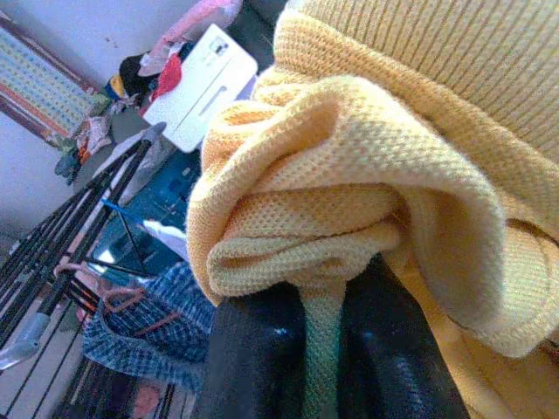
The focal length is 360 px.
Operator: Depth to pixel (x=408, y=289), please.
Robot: about 2.8 in
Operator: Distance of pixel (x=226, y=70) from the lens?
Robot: about 43.6 in
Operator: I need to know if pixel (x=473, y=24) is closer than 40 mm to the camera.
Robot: no
